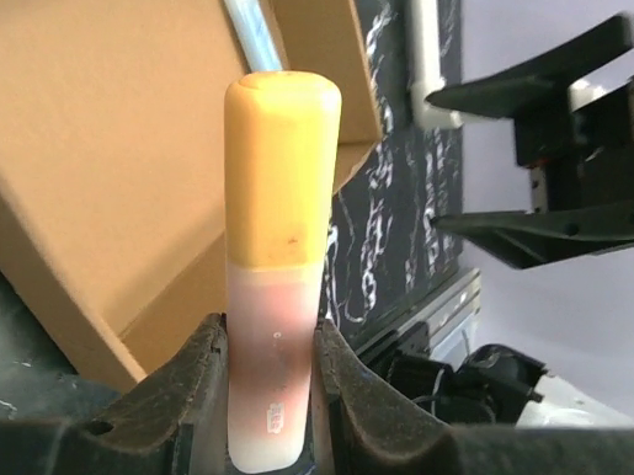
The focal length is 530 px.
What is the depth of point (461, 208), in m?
0.729
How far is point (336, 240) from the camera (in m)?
0.479
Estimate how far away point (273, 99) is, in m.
0.098
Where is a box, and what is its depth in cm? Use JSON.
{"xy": [43, 73], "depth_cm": 25.0}
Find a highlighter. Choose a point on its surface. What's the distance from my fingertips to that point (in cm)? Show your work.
Where the fingertips would meet: pixel (270, 329), depth ≈ 14.9 cm
Highlighter: pixel (282, 107), depth ≈ 9.9 cm
Ahead = object depth - fingertip depth = 9.9 - 14.9 = -5.0 cm
Right of the fingertips ≈ 0.3 cm
Down from the fingertips ≈ -4.7 cm
Straight-line distance = sqrt(ahead^2 + right^2 + down^2) = sqrt((-5.0)^2 + 0.3^2 + (-4.7)^2) = 6.9 cm
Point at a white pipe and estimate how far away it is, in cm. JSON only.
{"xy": [427, 73], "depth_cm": 54.8}
